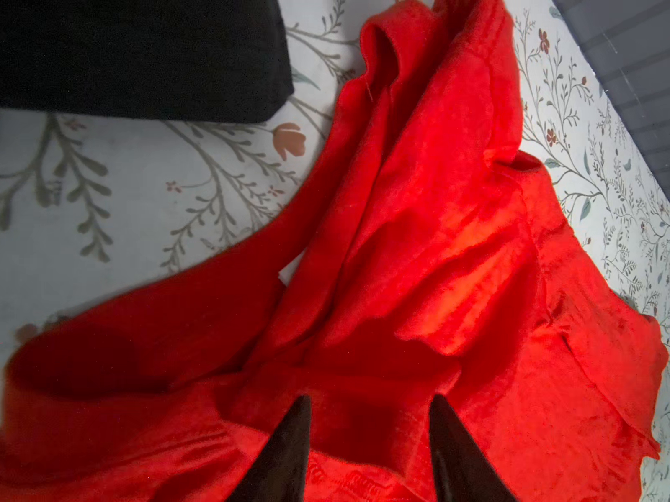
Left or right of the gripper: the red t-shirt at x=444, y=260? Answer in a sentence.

For the red t-shirt at x=444, y=260, it's right.

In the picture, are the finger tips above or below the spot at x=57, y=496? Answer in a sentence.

In the picture, the finger tips are above the spot at x=57, y=496.

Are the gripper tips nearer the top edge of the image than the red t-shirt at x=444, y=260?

No.

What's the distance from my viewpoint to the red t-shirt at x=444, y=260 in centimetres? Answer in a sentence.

The depth is 16.7 cm.

